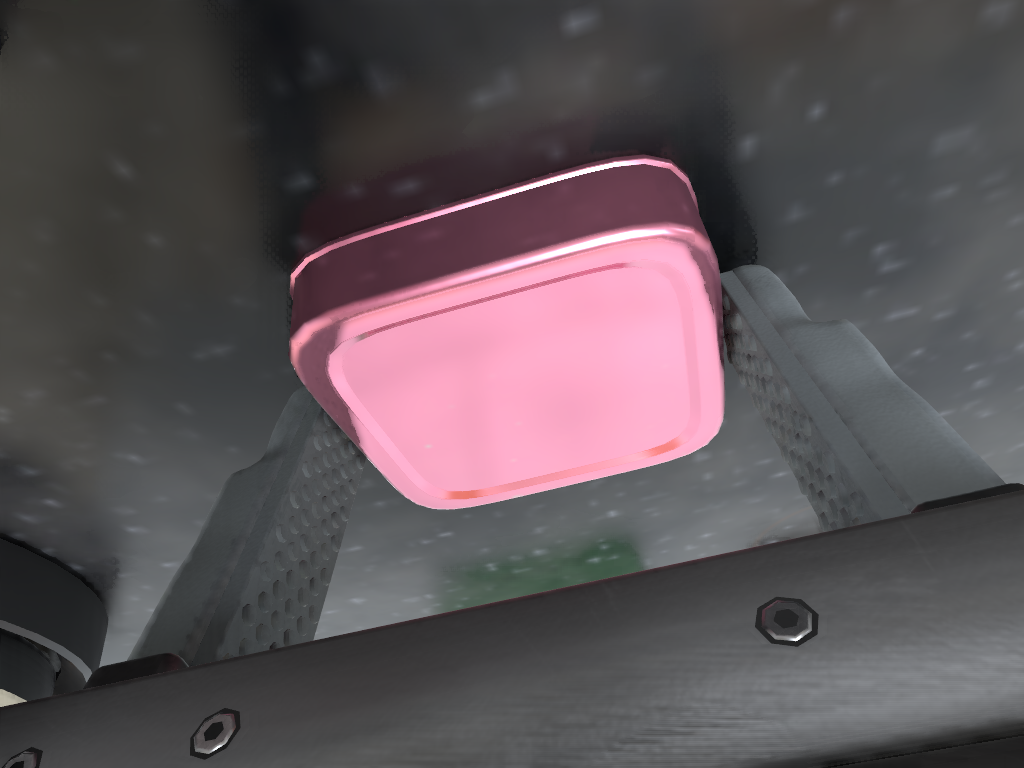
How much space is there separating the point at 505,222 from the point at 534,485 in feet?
0.240

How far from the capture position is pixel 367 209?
0.120 m

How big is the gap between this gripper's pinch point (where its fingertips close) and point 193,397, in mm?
74

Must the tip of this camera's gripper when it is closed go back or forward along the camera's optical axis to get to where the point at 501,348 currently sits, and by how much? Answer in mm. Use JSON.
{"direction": "back", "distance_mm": 26}

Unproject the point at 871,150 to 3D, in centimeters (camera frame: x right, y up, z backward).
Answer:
(6.2, 4.0, -12.3)

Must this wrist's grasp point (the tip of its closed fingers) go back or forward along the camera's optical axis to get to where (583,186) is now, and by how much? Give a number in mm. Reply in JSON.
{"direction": "back", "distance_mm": 37}

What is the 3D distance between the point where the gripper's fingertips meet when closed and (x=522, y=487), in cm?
3.2

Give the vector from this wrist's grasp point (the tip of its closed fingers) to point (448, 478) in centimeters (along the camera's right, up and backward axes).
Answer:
(-1.8, -2.5, -1.0)

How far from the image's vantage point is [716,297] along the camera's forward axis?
0.400 feet

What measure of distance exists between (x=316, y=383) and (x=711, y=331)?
0.236ft

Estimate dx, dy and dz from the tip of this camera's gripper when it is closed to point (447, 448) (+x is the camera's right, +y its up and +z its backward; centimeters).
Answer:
(-1.8, -1.8, 0.1)

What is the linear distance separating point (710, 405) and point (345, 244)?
0.080m

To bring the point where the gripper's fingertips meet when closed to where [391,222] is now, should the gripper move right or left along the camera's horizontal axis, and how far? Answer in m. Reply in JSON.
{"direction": "left", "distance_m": 0.025}

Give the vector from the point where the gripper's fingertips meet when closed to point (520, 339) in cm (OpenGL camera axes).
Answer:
(-0.2, 0.4, 2.7)

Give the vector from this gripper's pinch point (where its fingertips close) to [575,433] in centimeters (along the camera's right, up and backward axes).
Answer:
(1.0, -1.5, 0.0)

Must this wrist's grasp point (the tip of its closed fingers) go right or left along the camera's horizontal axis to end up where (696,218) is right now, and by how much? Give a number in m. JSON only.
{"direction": "right", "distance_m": 0.026}

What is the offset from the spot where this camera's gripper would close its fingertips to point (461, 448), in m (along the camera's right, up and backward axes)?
(-0.015, -0.018, 0.000)

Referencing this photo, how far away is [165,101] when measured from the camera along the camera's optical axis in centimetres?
10.1

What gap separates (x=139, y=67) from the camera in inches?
3.81

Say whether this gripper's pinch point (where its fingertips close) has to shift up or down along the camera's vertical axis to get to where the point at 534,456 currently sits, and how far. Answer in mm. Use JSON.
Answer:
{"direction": "down", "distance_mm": 20}
